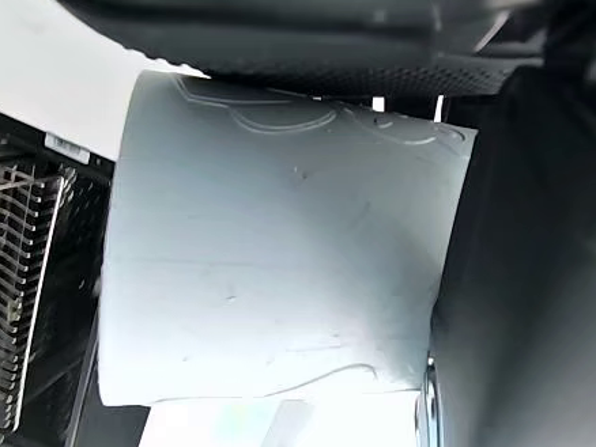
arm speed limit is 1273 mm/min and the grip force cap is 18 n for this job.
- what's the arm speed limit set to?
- the arm speed limit is 1273 mm/min.
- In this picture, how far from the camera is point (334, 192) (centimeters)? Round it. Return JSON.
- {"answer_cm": 7}
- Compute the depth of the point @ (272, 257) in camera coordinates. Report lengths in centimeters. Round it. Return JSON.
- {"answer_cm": 7}
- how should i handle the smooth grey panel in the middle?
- gently, by its edges, without scratching it
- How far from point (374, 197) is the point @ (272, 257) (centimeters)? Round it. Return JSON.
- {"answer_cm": 2}
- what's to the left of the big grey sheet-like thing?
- a dark area with a metal wire rack
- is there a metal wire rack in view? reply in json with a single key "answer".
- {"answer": "yes"}
